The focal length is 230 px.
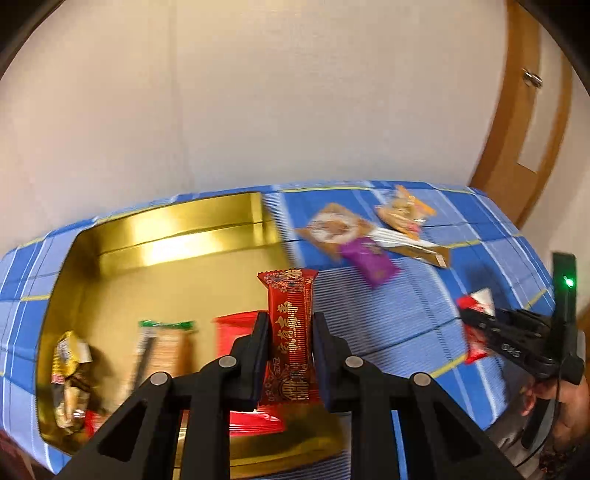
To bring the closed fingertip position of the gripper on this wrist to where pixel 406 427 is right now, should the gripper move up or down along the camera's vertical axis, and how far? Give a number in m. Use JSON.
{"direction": "down", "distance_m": 0.023}

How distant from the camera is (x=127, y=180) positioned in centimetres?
31.8

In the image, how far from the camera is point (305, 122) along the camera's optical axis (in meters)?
0.334

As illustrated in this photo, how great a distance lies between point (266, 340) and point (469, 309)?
0.799 ft

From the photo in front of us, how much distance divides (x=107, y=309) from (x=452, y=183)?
2.643 feet

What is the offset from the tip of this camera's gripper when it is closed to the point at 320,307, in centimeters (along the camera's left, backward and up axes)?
(-3.1, -9.3, -1.5)

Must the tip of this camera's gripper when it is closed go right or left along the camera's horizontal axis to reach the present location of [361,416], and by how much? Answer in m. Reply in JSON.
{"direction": "right", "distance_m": 0.021}

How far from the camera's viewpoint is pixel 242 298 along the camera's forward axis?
0.228 meters

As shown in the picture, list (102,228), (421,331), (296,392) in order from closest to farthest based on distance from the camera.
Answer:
(296,392) → (421,331) → (102,228)

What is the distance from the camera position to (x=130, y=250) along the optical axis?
10.33 inches

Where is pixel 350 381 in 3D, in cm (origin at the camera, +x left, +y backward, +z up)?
(-2.2, -6.9, -4.4)

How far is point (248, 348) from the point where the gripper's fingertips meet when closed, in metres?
0.047

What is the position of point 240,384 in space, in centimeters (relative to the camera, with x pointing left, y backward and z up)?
(1.7, -6.9, -4.4)

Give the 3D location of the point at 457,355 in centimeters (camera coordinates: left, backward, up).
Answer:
(-18.3, -18.1, -10.7)

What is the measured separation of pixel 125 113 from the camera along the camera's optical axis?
0.767 ft

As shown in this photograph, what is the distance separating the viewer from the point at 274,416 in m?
0.140

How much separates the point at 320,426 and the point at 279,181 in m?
0.389

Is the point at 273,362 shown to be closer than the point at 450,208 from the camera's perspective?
Yes

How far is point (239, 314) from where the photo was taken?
0.206 meters

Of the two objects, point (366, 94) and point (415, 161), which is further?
point (415, 161)

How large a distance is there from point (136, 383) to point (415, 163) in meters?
0.607

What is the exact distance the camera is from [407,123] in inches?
14.06

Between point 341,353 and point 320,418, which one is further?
point 320,418

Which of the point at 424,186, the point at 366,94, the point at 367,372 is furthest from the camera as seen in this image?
the point at 424,186

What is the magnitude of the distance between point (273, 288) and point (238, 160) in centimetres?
31.9

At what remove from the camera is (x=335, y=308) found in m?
0.223

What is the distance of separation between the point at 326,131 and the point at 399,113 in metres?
0.161
